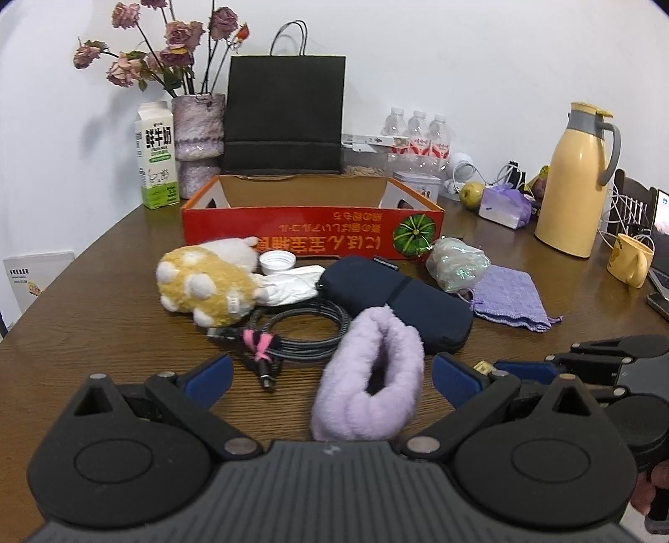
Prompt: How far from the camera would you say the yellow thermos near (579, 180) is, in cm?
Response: about 42.9 centimeters

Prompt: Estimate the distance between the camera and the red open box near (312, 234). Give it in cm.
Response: about 36.6 centimeters

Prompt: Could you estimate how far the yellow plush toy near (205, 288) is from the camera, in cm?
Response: about 22.3 centimeters

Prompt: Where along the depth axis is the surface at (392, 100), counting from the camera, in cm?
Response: about 69.6 centimeters

